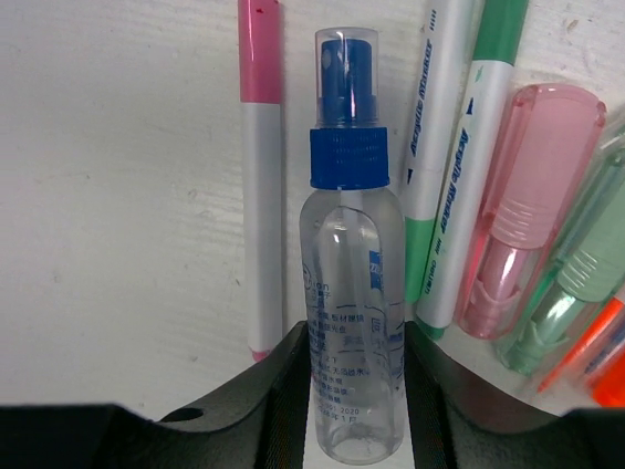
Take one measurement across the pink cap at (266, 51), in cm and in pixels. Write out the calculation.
Physical size ~ 1.2 cm
Endpoints: (239, 52), (281, 51)
Apparent size = sqrt((281 - 239)**2 + (52 - 51)**2) = 42 px
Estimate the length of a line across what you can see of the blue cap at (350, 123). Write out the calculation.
Physical size ~ 4.2 cm
Endpoints: (350, 28), (350, 189)
Apparent size = 189 - 28 = 161 px
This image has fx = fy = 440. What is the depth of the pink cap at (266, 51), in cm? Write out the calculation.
Depth = focal length * physical size / apparent size = 440 * 1.2 / 42 = 12.6 cm
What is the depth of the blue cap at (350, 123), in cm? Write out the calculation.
Depth = focal length * physical size / apparent size = 440 * 4.2 / 161 = 11.5 cm
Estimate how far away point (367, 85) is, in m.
0.117
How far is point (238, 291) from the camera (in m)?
0.164
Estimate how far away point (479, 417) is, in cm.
6.8
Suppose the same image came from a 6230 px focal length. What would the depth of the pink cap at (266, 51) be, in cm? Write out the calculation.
Depth = focal length * physical size / apparent size = 6230 * 1.2 / 42 = 178.0 cm
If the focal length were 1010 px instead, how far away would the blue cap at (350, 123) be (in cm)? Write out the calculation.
Depth = focal length * physical size / apparent size = 1010 * 4.2 / 161 = 26.3 cm
